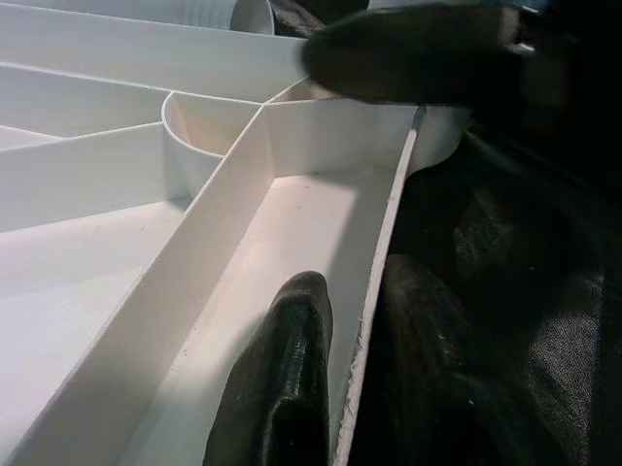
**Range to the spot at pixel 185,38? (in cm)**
Approximately 19.0 cm

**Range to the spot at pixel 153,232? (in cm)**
Approximately 14.9 cm

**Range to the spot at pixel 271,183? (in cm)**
Approximately 16.9 cm

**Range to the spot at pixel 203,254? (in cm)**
Approximately 12.0 cm

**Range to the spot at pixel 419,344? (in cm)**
Approximately 6.6 cm

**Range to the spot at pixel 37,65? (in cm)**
Approximately 19.0 cm

